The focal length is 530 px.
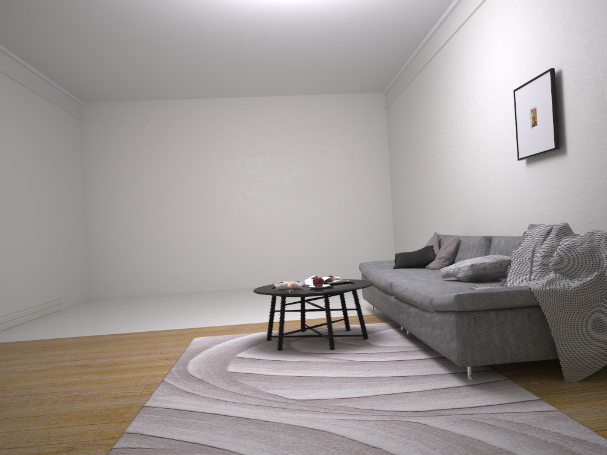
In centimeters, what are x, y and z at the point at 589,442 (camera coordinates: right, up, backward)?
(100, -81, -198)

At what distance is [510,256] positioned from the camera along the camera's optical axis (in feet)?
12.0

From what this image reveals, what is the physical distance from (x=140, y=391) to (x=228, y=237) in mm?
5845

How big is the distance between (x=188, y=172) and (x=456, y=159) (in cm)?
474

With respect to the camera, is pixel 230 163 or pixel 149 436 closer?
pixel 149 436

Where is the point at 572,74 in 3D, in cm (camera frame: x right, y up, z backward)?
(168, 104, -356)

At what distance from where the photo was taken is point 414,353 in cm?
352

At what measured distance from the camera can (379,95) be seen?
909 cm

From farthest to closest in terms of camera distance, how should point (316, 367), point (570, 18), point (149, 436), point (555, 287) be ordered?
point (570, 18)
point (316, 367)
point (555, 287)
point (149, 436)

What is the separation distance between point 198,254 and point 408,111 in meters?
4.10

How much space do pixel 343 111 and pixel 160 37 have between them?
12.2ft

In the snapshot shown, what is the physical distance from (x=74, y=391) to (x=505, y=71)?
409 centimetres

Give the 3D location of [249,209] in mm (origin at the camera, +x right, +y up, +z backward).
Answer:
(-1257, 314, -8844)

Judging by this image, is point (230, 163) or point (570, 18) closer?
point (570, 18)

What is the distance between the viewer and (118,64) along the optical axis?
6879mm

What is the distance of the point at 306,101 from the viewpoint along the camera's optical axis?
8957 millimetres

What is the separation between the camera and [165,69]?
282 inches

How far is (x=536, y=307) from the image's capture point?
283 cm

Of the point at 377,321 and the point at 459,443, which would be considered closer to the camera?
the point at 459,443

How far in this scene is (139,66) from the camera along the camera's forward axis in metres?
6.97

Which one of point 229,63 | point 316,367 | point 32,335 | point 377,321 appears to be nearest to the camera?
point 316,367

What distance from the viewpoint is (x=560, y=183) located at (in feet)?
12.4

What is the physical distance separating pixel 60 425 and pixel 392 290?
248cm
